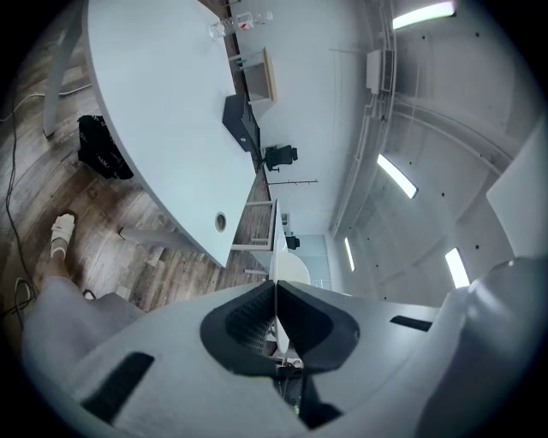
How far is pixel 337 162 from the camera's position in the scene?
345.0 cm

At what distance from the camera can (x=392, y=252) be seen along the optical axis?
2878mm

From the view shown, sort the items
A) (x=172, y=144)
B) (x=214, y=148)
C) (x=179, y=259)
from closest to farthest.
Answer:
1. (x=172, y=144)
2. (x=214, y=148)
3. (x=179, y=259)

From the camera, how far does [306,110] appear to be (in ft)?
8.307

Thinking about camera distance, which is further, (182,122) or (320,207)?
(320,207)

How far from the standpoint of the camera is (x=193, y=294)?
1.063 meters

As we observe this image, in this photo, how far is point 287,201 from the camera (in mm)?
4786

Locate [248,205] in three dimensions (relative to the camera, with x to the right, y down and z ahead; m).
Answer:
(-0.371, -0.200, 1.895)

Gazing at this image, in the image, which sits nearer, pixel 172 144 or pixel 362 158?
pixel 172 144

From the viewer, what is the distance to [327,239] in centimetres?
565.9

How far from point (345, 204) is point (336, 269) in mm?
2717

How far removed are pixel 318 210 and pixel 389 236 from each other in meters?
2.666

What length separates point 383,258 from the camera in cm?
325.4

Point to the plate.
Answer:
(288, 272)

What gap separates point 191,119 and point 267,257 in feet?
4.873

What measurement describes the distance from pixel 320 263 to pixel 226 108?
5511 millimetres

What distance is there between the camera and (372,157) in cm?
294.3

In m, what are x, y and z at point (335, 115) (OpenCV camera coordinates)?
(1.514, -2.555, 2.519)
